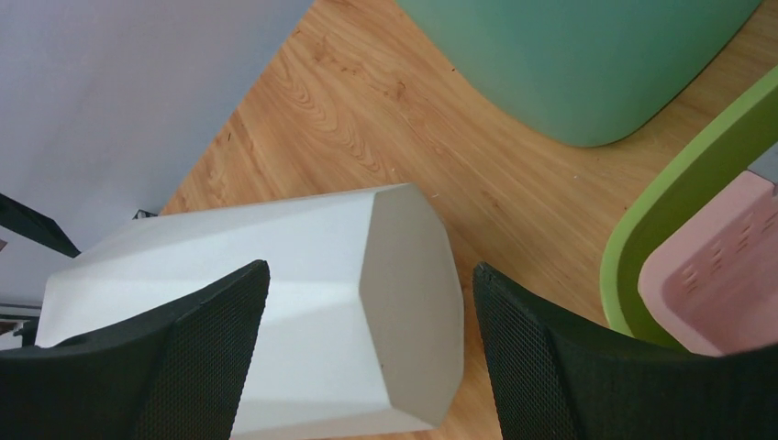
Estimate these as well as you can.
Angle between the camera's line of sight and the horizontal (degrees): 51
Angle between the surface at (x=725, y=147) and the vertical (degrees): 21
